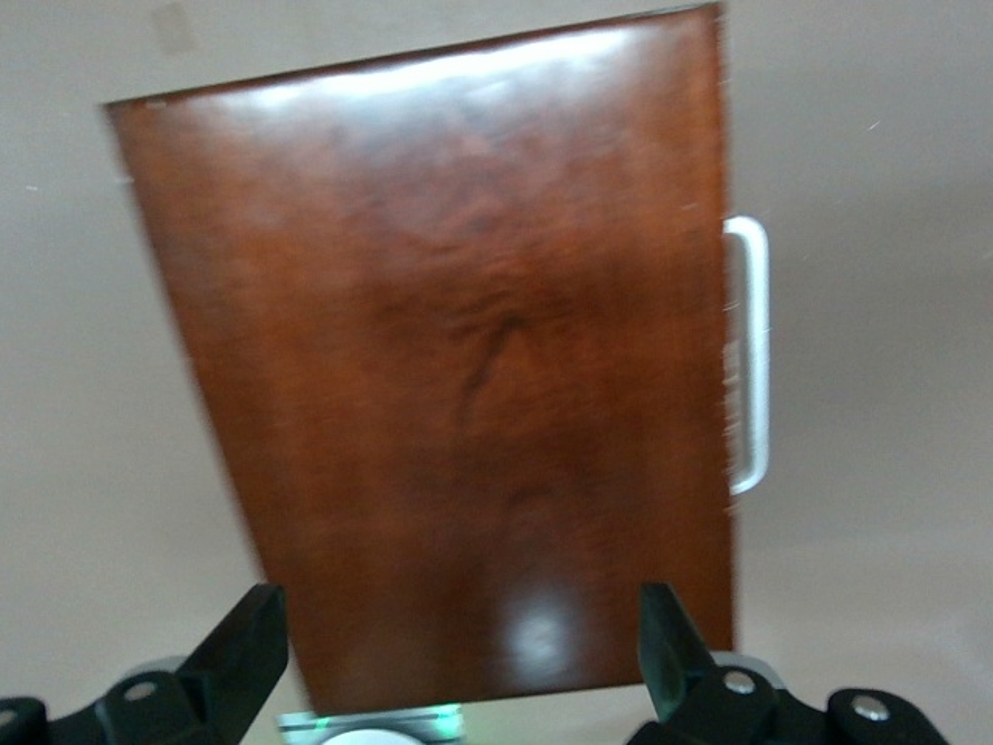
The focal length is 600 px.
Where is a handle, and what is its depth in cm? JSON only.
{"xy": [742, 228], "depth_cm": 46.4}
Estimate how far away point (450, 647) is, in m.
0.340
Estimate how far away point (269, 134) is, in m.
0.252
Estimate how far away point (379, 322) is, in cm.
27.8
